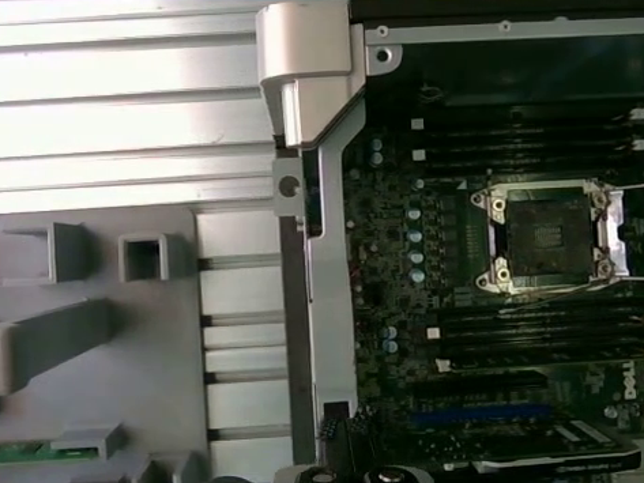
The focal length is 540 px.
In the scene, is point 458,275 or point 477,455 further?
point 458,275

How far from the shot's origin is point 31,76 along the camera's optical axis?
374mm

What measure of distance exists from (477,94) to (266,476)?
11.52 inches

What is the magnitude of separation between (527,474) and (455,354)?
86 millimetres

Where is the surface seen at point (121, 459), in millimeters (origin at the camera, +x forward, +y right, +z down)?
(369, -137, 149)

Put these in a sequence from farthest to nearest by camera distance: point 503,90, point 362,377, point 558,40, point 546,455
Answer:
point 362,377 → point 503,90 → point 546,455 → point 558,40

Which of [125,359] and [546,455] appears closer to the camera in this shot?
[546,455]

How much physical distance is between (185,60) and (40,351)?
0.719ft

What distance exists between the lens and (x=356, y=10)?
0.211 m

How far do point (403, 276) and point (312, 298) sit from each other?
0.529 ft

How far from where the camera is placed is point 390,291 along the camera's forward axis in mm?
362

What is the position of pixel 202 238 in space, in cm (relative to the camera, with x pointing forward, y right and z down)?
(37.8, -8.4, -0.2)

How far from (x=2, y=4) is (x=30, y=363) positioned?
27.4cm

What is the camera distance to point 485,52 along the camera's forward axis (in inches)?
9.19

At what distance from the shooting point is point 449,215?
0.356 metres

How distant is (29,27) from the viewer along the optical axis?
374 millimetres

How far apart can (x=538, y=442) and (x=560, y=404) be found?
6.7cm

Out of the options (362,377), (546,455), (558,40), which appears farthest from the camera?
(362,377)

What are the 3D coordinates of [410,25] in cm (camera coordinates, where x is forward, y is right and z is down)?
(21.2, 3.5, -8.6)

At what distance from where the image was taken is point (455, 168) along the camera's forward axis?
363 millimetres

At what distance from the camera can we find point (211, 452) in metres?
0.377

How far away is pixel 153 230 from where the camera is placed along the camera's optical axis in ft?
1.220

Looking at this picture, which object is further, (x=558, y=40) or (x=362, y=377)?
(x=362, y=377)
